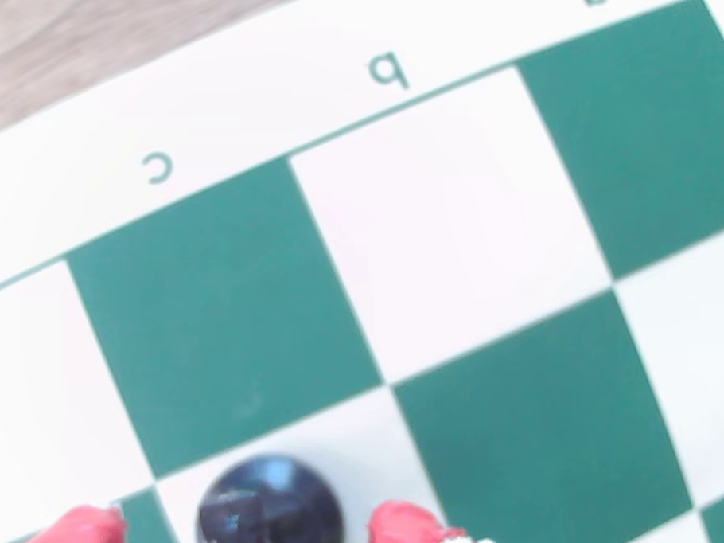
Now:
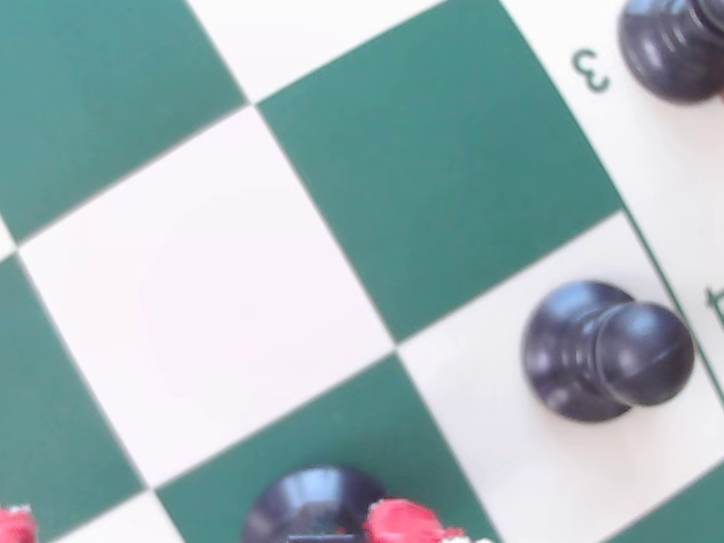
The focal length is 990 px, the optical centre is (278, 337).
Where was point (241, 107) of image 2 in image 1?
[689, 511]
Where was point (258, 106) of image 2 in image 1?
[701, 510]
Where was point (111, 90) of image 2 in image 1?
[587, 481]
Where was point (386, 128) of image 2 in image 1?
out of view
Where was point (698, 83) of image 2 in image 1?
out of view
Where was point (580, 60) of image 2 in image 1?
out of view
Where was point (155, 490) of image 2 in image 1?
out of view
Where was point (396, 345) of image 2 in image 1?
out of view
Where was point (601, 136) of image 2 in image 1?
out of view
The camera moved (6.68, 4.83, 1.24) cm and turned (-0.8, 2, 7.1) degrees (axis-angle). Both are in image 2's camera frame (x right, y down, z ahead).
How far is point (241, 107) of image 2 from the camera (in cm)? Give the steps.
Same point in image 1: (689, 511)
Lens distortion: too large to triangulate
Estimated depth ≈ 13.0 cm
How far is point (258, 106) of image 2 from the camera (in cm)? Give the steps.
Same point in image 1: (701, 510)
Lens distortion: too large to triangulate
Estimated depth ≈ 13.0 cm
